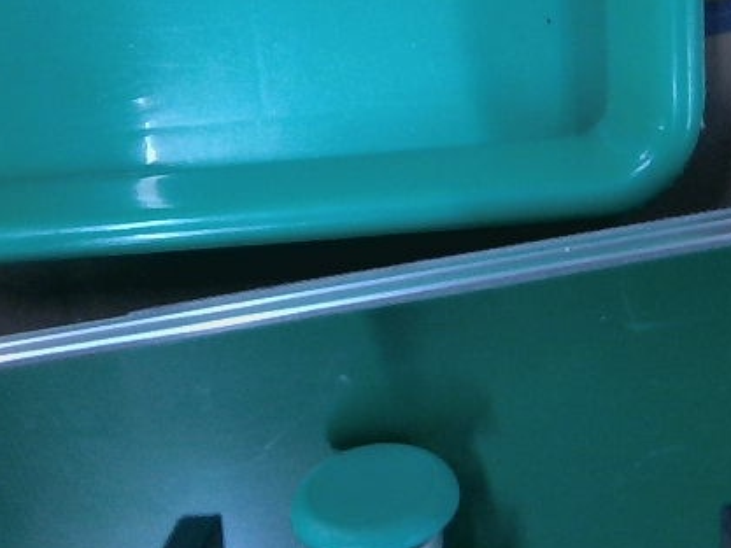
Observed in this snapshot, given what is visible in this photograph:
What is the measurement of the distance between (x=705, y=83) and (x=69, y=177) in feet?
0.634

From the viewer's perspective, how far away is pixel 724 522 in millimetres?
142

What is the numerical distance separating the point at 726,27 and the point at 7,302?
24.4 centimetres

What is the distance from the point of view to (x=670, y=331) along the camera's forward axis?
0.187m

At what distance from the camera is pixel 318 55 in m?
0.244

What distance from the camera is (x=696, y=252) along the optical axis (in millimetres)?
181

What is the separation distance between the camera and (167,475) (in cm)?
21.2

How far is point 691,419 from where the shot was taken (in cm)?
19.2

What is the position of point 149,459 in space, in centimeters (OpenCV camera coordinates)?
(-5.4, 4.7, 21.1)

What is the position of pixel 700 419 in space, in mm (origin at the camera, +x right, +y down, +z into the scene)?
(80, 35, 192)

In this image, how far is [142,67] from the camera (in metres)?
0.251

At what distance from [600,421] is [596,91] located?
0.100 metres

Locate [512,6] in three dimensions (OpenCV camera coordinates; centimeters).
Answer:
(4.3, -7.9, 23.4)

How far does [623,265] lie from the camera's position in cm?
18.4

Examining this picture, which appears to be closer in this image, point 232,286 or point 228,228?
point 228,228

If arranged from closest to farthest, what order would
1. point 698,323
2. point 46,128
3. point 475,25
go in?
point 698,323
point 475,25
point 46,128

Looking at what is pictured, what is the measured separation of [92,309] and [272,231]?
80 millimetres

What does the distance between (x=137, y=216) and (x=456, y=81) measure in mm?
103

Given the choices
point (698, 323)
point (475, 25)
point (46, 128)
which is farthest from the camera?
point (46, 128)

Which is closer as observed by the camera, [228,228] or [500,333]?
[500,333]

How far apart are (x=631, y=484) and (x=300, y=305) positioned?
0.092 m

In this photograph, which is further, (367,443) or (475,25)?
(475,25)

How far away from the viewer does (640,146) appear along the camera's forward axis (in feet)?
0.726
